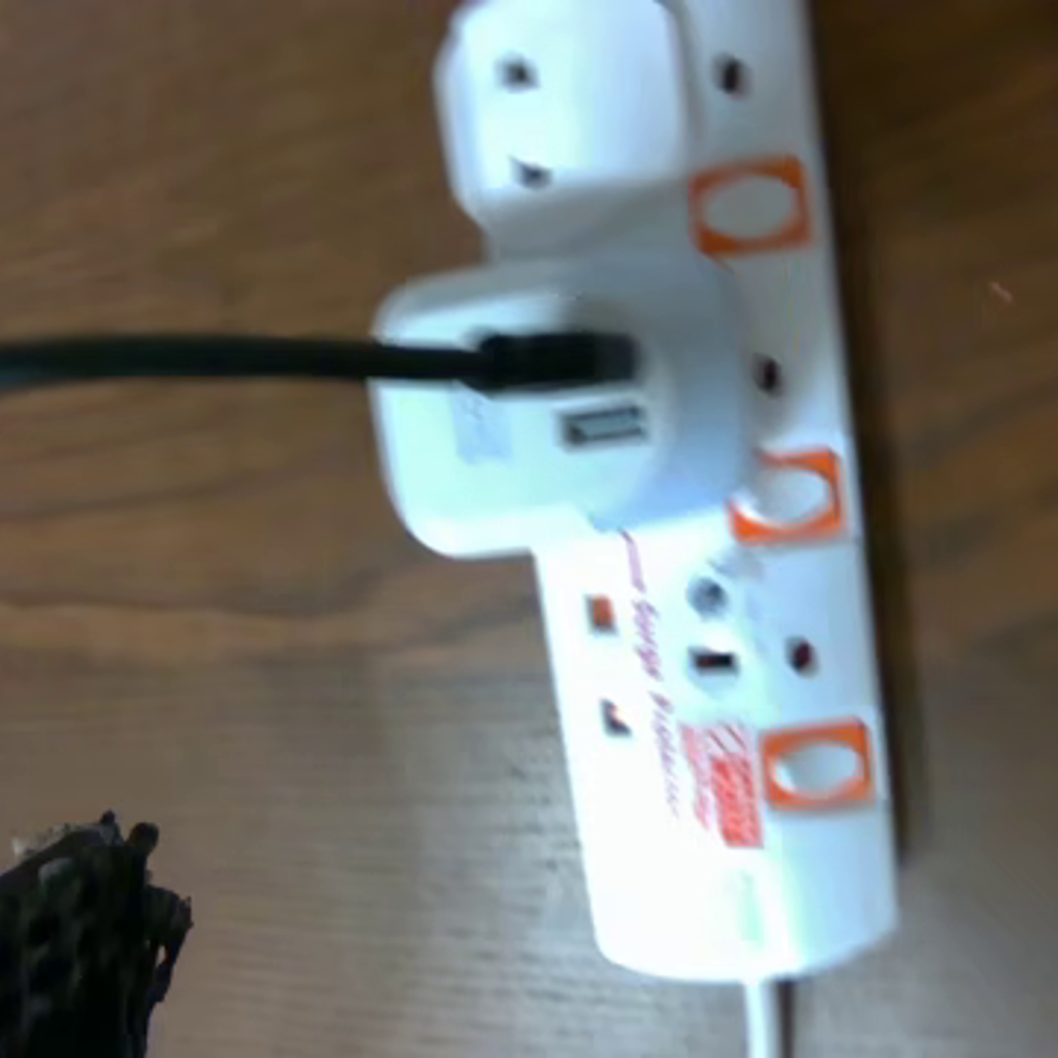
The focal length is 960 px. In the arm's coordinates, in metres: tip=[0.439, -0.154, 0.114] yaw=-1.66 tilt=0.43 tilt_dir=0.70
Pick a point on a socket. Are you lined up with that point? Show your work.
Socket: pixel (715, 665)
Going straight down, the gripper lands at: (745, 641)
Gap right in the picture ≈ -0.006 m
Gap up in the picture ≈ -0.006 m
Picture right, in the arm's axes = (cos(yaw), sin(yaw)) = (cos(-1.66), sin(-1.66)) = (-0.089, -0.996)
Picture up, in the arm's axes = (-sin(yaw), cos(yaw)) = (0.996, -0.089)
Move = gap right · picture right + gap up · picture up = -0.006 · (-0.089, -0.996) + (-0.006) · (0.996, -0.089) = (-0.005, 0.007) m
New position = tip + move = (0.439, -0.154) + (-0.005, 0.007) = (0.434, -0.147) m
Length of the move = √((-0.005)² + 0.007²) = 0.009 m
Lined up (within 0.02 m)? 0.009 < 0.02, so yes
